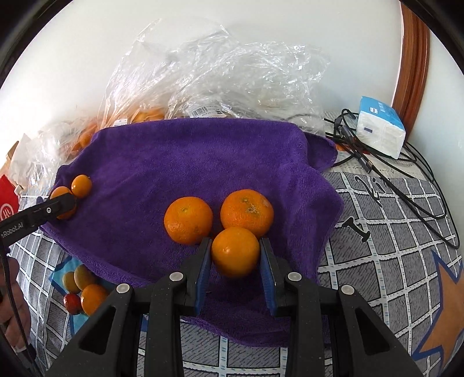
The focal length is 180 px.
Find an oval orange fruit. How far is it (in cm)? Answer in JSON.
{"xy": [235, 246], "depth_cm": 10.1}
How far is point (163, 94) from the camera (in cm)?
27.8
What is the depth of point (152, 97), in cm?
27.8
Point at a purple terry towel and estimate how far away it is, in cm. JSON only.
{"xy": [142, 166], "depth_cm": 21.5}
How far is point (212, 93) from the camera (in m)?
0.245
